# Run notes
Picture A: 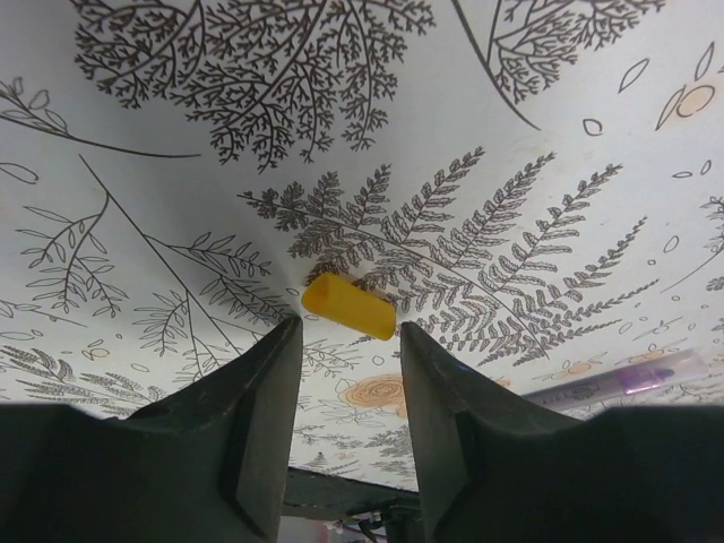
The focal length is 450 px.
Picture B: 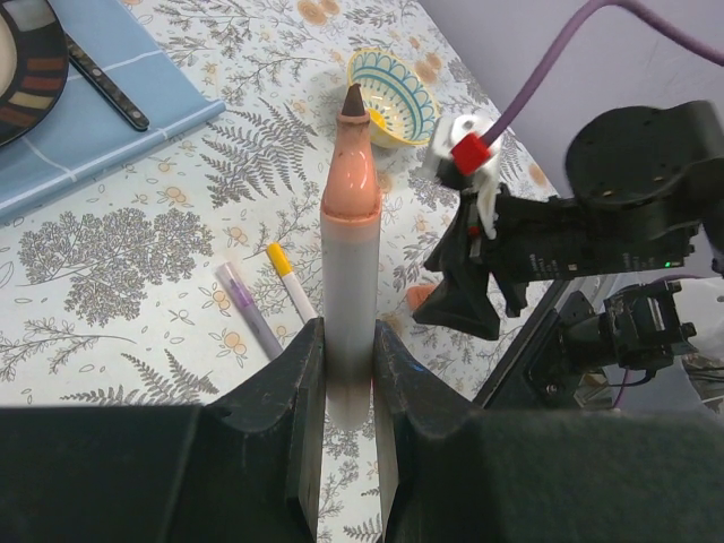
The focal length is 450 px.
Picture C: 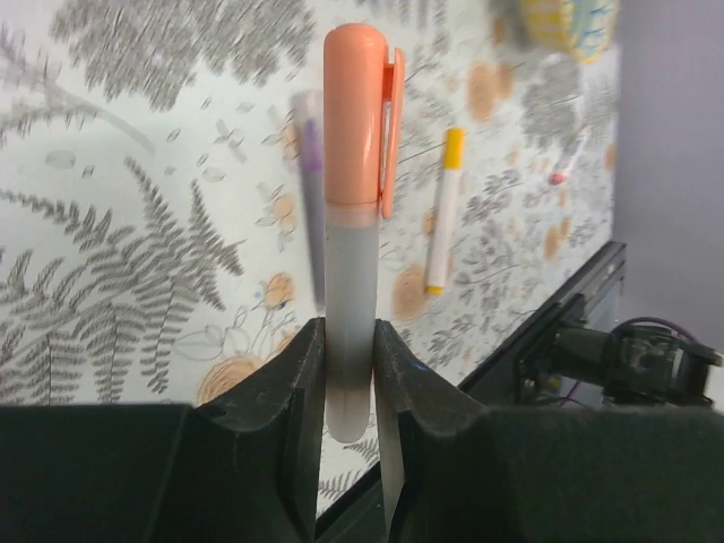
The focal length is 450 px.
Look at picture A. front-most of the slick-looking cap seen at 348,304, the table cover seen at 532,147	the table cover
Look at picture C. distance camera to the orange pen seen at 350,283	112 mm
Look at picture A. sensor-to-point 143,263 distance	114 mm
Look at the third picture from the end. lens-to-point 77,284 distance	118 mm
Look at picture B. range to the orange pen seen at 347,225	99 mm
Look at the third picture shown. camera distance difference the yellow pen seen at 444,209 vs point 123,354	151 mm
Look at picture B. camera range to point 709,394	722 mm
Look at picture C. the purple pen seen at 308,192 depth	238 mm
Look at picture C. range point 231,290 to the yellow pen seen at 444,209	182 mm
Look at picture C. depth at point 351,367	124 mm
